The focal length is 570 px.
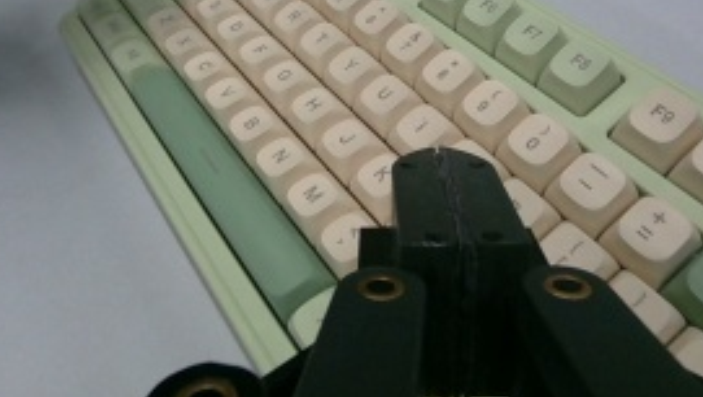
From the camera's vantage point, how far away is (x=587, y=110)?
15.7cm

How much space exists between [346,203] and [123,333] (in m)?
0.087

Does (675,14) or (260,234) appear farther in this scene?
(675,14)

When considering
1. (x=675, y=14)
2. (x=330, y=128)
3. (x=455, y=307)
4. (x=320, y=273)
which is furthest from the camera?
(x=675, y=14)

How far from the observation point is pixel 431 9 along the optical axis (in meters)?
0.191

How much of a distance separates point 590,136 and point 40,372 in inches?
7.18

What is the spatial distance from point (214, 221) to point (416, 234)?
110 mm

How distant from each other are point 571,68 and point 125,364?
161 millimetres

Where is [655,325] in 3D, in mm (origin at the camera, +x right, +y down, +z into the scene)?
(66, 28, 121)

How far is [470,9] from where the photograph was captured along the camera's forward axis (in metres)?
0.178

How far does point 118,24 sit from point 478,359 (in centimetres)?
21.3

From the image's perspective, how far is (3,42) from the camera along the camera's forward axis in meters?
0.296

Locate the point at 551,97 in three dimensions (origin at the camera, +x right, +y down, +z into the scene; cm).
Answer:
(5.9, -3.0, 16.2)

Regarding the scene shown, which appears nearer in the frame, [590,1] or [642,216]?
[642,216]

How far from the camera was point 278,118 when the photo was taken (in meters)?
0.189

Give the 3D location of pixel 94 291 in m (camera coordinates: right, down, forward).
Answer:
(-0.086, 0.031, 0.199)

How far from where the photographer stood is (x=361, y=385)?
0.054 meters

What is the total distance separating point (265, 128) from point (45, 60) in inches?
6.44

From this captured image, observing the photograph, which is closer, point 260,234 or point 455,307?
point 455,307

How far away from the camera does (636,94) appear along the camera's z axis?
0.154 m

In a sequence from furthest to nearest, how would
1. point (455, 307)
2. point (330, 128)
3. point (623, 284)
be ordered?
point (330, 128) → point (623, 284) → point (455, 307)

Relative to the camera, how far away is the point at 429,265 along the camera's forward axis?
2.99 inches

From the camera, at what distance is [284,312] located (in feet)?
0.488
